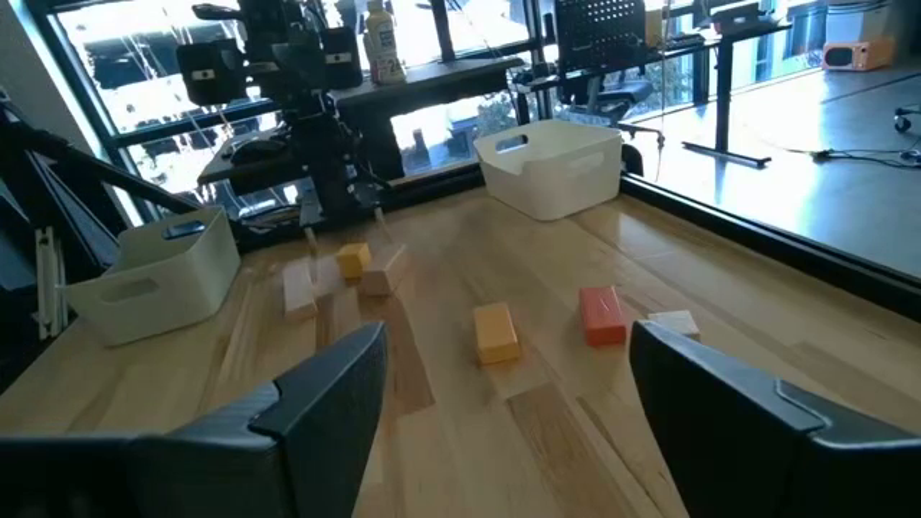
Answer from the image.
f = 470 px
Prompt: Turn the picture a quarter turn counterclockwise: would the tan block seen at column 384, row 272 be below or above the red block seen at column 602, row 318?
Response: below

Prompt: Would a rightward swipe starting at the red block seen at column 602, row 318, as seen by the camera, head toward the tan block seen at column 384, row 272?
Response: no

